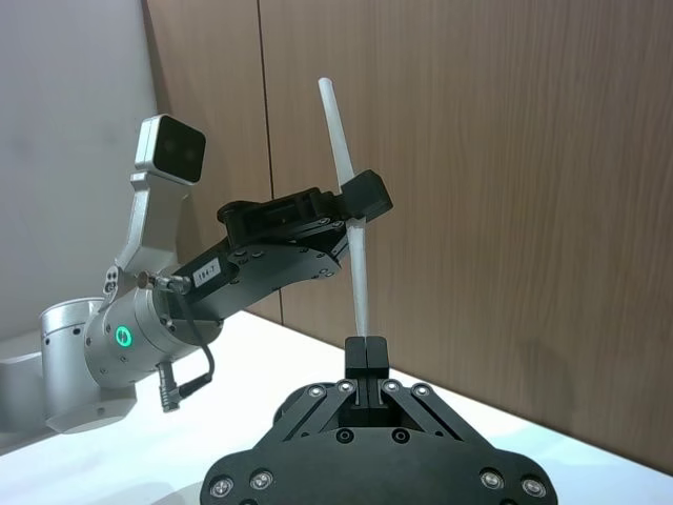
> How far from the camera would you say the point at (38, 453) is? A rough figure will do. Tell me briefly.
Close to 48cm.
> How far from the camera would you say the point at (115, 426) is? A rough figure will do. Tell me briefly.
Close to 52cm.
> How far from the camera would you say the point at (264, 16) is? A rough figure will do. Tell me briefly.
Close to 62cm.
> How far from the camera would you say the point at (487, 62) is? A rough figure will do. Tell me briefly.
Close to 43cm.
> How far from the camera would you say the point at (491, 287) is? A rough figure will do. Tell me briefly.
Close to 49cm.
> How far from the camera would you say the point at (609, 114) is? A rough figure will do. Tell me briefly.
Close to 37cm.
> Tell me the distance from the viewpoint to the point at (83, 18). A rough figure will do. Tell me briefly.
Roughly 73cm.
